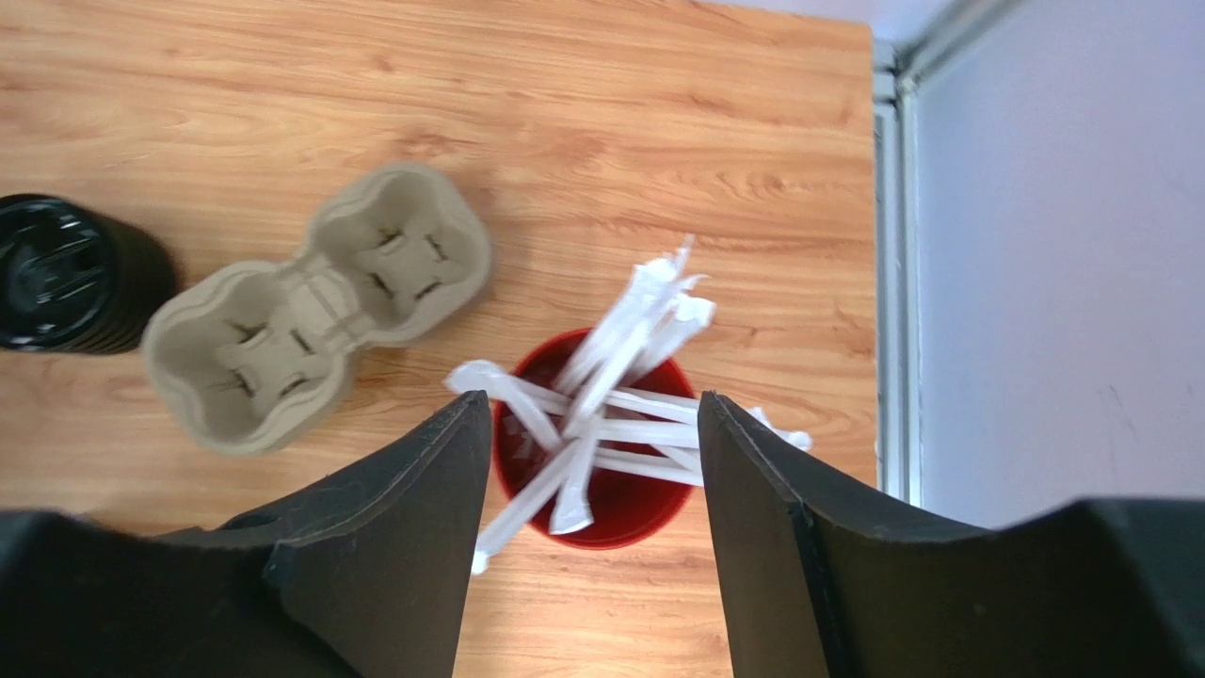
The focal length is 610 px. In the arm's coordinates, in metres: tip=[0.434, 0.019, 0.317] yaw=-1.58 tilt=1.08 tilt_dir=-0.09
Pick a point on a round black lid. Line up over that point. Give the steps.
Round black lid: at (56, 250)
Spot straight below the gripper: (550, 429)
Offset right in the picture: about -0.285 m
Offset up in the picture: about 0.105 m
Picture right, in the arm's axes = (cos(yaw), sin(yaw)) = (cos(-1.58), sin(-1.58)) = (-0.009, -1.000)
Picture up, in the arm's axes = (-sin(yaw), cos(yaw)) = (1.000, -0.009)
Move = offset right * picture right + offset up * picture up = -0.285 * (-0.009, -1.000) + 0.105 * (1.000, -0.009) = (0.108, 0.284) m
Target = tip + move = (0.434, 0.019) + (0.108, 0.284) = (0.542, 0.303) m
Distance to move = sqrt(0.108^2 + 0.284^2) = 0.304 m
Lined up before moving (within 0.02 m)? 0.304 >= 0.02, so no
